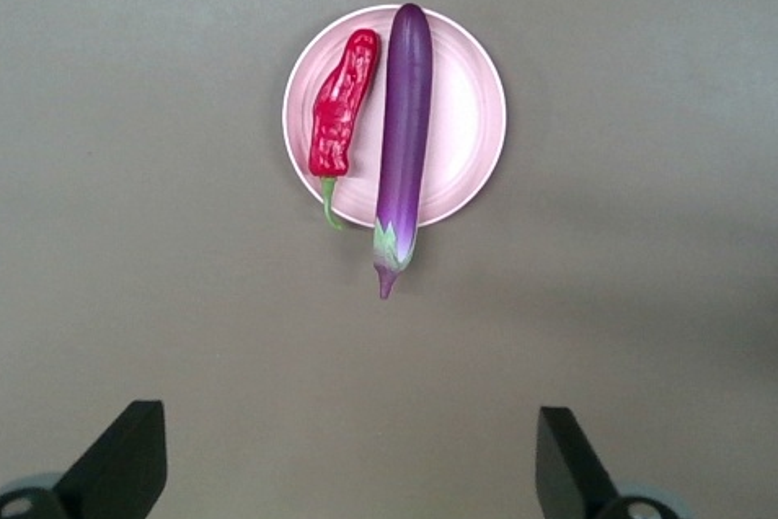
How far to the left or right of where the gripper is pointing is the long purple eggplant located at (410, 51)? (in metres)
0.025m right.

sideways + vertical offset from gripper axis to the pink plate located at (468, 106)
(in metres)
The gripper should go 0.079m right and 0.114m up.

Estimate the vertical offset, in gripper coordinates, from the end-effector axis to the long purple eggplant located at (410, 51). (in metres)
It's 0.157m up.

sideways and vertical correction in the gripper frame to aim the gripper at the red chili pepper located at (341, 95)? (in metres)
Go 0.034m left and 0.123m up.

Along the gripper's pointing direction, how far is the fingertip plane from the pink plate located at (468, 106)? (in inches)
Approximately 16.4in.

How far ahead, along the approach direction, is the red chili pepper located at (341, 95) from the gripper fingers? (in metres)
0.399m or so.

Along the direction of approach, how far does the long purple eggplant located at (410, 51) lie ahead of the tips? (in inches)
Something like 14.8in.

